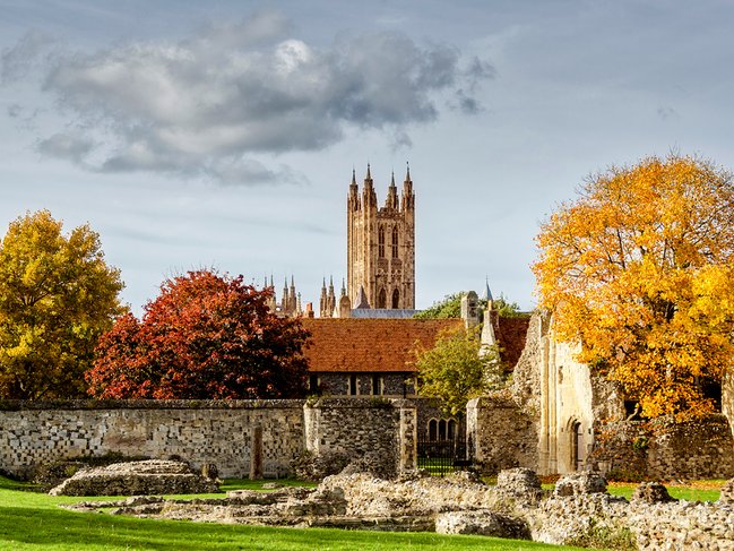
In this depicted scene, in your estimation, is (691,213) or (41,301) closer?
(691,213)

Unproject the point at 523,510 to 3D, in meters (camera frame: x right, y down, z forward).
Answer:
(3.20, 4.82, 23.27)

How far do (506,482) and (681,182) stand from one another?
60.6ft

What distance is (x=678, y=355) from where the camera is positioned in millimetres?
39020

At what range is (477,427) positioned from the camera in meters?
44.3

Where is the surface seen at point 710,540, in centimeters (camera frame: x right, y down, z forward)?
(527, 405, 1742)

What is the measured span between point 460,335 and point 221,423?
2295 centimetres

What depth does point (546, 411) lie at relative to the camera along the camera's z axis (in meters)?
44.9

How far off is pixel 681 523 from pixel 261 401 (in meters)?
25.0

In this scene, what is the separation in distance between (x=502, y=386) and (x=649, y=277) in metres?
14.3

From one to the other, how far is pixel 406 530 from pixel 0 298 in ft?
110

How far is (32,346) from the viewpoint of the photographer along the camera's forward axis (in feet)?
161

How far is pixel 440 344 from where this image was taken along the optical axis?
60732mm

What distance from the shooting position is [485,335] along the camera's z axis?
6079 centimetres

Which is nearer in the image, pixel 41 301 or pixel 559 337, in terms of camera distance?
pixel 559 337

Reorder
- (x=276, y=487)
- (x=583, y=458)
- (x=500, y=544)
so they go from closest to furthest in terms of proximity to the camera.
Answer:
(x=500, y=544) → (x=276, y=487) → (x=583, y=458)

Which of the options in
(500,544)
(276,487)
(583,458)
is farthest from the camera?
(583,458)

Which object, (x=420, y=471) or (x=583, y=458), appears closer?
(x=420, y=471)

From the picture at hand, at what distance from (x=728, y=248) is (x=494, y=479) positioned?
1196cm

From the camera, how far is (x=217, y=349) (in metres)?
44.6

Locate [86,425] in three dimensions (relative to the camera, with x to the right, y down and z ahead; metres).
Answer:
(-9.95, 5.33, 40.09)

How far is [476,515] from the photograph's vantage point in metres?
21.0

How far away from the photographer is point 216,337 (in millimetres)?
44409
